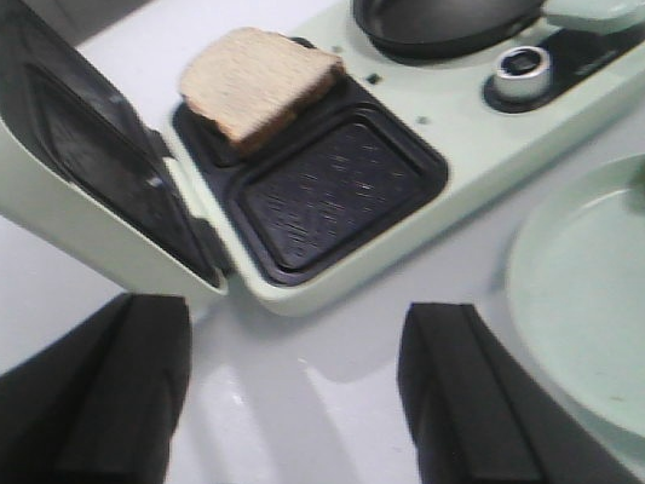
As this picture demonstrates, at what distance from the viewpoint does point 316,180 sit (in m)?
0.414

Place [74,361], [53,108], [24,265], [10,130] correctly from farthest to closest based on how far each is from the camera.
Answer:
[24,265], [53,108], [10,130], [74,361]

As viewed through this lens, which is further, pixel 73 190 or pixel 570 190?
pixel 570 190

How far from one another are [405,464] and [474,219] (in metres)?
0.170

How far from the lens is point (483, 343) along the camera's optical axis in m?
0.102

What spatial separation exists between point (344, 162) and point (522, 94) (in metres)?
0.123

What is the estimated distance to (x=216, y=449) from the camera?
38.2 cm

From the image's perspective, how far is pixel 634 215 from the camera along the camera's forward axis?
380mm

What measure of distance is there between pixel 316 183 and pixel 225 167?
80mm

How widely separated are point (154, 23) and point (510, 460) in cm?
78.1

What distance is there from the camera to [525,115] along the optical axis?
38.2cm

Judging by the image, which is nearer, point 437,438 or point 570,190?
point 437,438

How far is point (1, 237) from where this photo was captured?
0.584m

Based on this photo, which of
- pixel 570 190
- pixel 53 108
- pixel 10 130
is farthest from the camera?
pixel 570 190

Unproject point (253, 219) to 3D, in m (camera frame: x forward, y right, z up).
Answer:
(0.411, -0.048, 0.016)

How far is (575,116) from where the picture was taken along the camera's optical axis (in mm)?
374

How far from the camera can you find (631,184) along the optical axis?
1.280 ft

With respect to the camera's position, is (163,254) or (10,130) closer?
(10,130)

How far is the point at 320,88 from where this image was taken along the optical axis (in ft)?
1.496

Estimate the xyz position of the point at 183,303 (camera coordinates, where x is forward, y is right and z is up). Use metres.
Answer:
(0.115, -0.027, -0.012)

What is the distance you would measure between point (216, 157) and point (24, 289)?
22.4 centimetres

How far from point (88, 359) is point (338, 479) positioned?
28.9 cm

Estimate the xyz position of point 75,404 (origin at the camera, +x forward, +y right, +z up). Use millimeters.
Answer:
(82, -34, -22)
